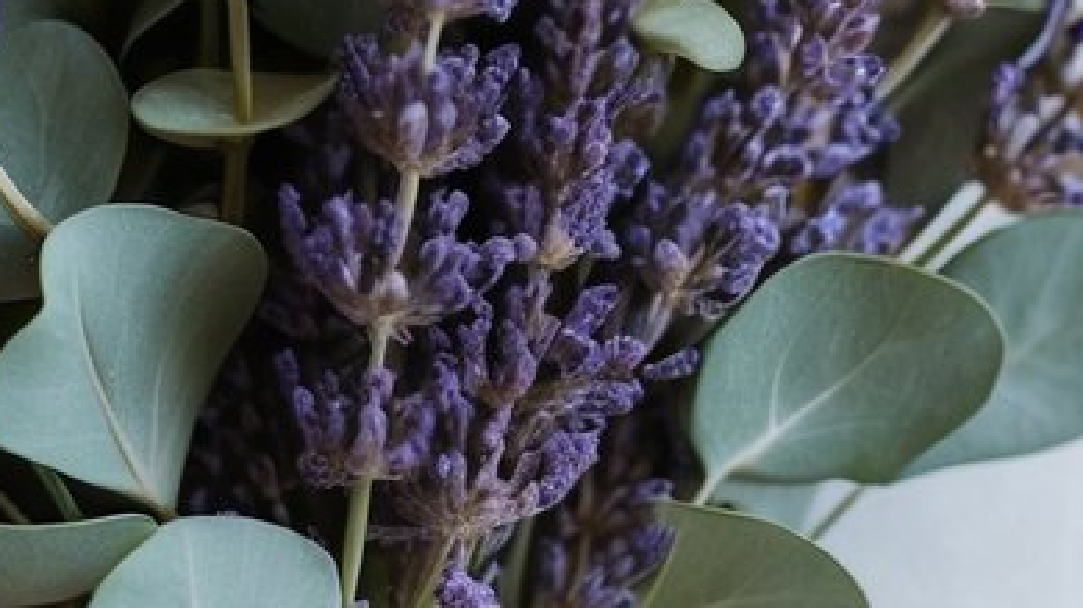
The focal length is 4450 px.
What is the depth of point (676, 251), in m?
0.468
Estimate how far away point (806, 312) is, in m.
0.486
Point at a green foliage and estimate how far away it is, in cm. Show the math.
Position in the image: (842, 373)
Edge pixels: (692, 423), (998, 323)
Apparent span = √((998 − 692)² + (423 − 323)²) = 322 px
Actual span ≈ 3.5 cm
Distance from the camera = focal length × actual span ÷ apparent span = 4450 × 3.5 ÷ 322 = 48.4 cm
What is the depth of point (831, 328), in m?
0.487
